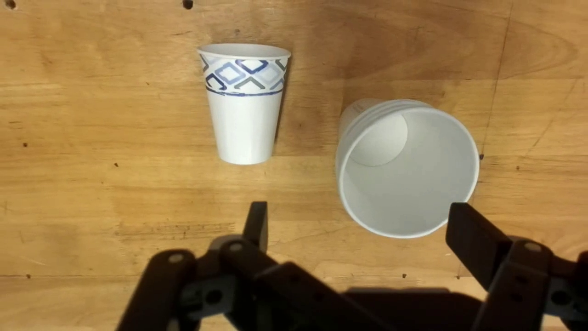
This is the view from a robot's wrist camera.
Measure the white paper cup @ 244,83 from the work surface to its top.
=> It stands 2.9 inches high.
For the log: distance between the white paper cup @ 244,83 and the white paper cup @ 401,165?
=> About 6.1 inches apart.
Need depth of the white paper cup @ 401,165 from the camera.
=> The camera is 12.0 inches from the white paper cup @ 401,165.
